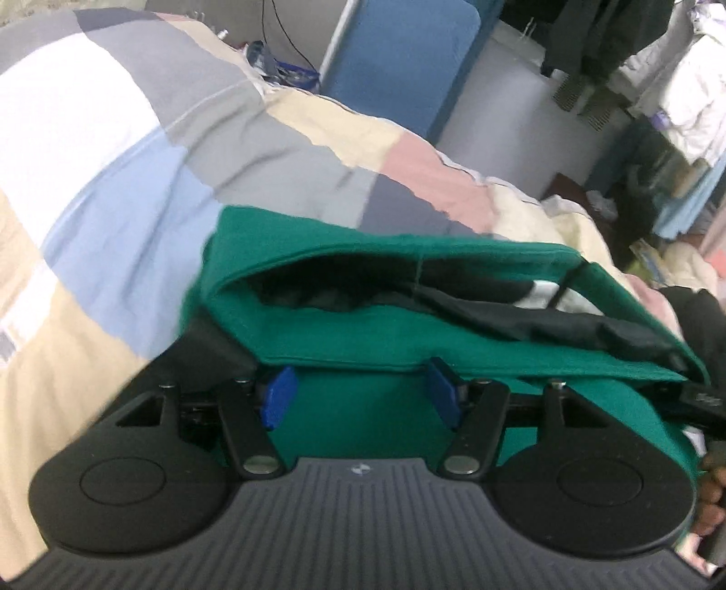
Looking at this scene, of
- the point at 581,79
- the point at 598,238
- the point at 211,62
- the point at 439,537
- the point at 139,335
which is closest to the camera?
the point at 439,537

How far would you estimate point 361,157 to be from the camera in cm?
42.5

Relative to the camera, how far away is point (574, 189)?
1654 mm

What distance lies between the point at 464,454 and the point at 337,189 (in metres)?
0.34

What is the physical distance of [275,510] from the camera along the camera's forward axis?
0.05m

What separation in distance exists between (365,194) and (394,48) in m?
0.85

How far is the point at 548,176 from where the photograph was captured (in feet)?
6.05

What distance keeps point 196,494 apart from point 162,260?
0.747 feet

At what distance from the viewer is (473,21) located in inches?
30.78

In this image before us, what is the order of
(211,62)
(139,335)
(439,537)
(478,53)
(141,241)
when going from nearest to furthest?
1. (439,537)
2. (139,335)
3. (141,241)
4. (211,62)
5. (478,53)

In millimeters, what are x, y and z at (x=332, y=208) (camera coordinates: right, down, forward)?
(-29, -79, 335)

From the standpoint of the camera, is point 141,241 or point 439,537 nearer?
point 439,537

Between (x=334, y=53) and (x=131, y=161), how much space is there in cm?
96.6

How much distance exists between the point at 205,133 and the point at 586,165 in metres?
2.20

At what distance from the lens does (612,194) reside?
1.56 m

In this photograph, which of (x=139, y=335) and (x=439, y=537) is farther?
(x=139, y=335)

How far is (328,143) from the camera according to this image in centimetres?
41.6

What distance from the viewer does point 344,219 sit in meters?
0.33

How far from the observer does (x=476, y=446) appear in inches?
2.47

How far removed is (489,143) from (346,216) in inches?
73.08

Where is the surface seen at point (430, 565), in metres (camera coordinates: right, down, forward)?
(0.010, 0.040, 0.036)

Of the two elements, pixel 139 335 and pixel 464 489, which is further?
pixel 139 335

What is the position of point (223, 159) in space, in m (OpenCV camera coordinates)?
(-0.142, -0.130, 0.308)
